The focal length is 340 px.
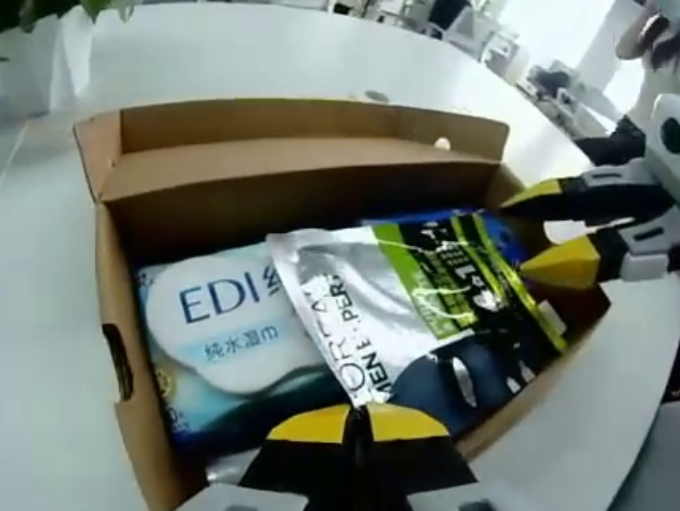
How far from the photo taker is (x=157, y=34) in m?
0.456

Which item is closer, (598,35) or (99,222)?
(99,222)

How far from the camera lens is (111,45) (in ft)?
1.314

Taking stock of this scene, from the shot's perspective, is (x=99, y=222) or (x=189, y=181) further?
(x=189, y=181)

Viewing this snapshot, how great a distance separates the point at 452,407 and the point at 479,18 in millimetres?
3158

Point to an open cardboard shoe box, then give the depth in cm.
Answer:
(130, 367), 9.9 cm

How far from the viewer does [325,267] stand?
0.162 meters

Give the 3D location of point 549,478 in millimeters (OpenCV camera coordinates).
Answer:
(165, 178, 184)

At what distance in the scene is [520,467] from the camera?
18.7cm

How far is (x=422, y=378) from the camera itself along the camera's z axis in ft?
0.450

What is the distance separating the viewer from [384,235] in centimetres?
18.9

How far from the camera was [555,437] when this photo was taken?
0.209m

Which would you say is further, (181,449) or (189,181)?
(189,181)

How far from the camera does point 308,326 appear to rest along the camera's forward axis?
142 millimetres

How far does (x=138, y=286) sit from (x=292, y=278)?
78 millimetres

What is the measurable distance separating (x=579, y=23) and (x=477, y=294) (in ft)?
18.285

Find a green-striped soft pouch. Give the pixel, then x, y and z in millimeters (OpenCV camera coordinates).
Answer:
(424,303), at (43, 25, 166)

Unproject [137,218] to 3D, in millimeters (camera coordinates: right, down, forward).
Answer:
(-97, -18, 138)

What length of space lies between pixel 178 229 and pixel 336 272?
0.274 feet

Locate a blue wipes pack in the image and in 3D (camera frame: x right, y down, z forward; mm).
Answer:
[225, 335], at (-49, 34, 135)
